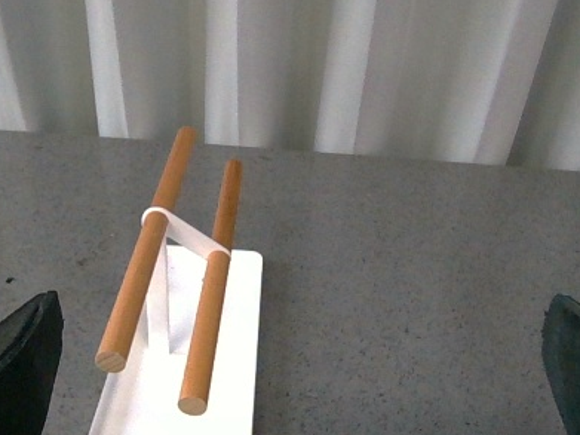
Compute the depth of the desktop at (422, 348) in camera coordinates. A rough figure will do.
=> 19 in
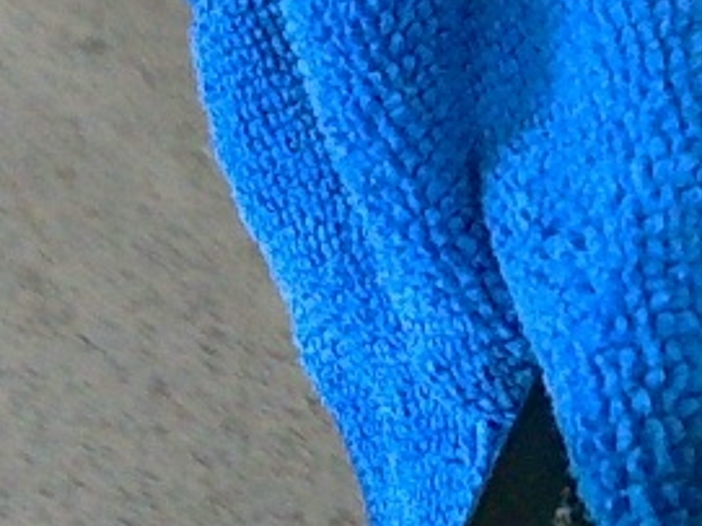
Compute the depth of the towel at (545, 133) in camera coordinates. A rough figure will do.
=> 3 in
